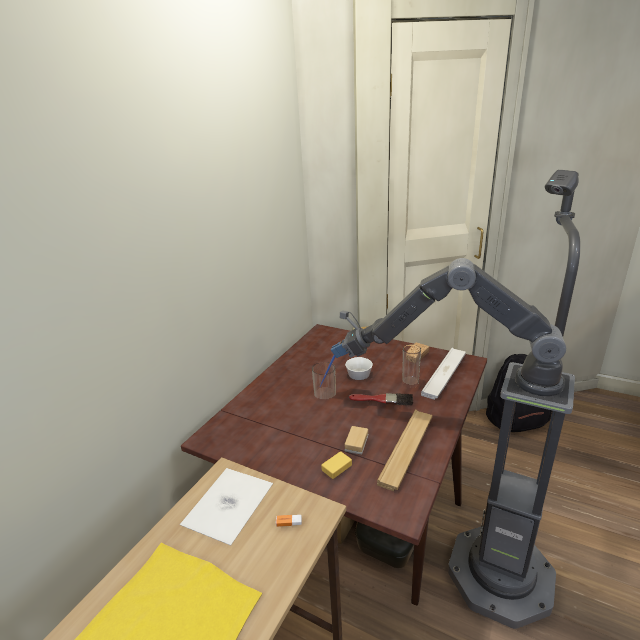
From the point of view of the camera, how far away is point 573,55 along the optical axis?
6.300 ft

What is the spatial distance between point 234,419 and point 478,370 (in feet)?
3.07

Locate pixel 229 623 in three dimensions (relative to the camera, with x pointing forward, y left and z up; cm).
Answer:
(89.4, 17.9, -59.9)

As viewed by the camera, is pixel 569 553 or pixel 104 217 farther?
pixel 569 553

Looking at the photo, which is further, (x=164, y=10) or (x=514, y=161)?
(x=514, y=161)

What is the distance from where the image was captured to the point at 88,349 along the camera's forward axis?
1145 millimetres

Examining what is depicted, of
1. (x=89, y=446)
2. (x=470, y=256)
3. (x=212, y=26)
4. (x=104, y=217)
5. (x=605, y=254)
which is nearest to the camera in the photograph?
(x=104, y=217)

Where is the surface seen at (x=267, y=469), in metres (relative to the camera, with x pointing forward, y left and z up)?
(1.340, 0.155, -0.443)

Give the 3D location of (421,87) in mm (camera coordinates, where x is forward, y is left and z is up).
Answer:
(1854, -416, 953)

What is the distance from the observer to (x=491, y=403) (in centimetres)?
251.8

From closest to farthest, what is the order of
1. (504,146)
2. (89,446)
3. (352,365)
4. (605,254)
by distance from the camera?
(89,446) < (352,365) < (504,146) < (605,254)

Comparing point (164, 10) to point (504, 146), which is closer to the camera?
point (164, 10)

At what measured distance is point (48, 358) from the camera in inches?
41.56

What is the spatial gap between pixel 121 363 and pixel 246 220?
67.0 cm

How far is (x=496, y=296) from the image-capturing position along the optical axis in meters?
1.26

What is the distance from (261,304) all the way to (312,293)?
1.342 feet

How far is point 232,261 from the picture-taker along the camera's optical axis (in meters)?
1.59

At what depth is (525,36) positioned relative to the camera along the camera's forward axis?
182.5 centimetres

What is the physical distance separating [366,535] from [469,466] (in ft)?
2.42

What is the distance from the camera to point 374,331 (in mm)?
1417

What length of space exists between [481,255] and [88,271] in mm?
1782

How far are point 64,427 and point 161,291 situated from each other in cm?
43.9

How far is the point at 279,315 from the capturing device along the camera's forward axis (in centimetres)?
193.2
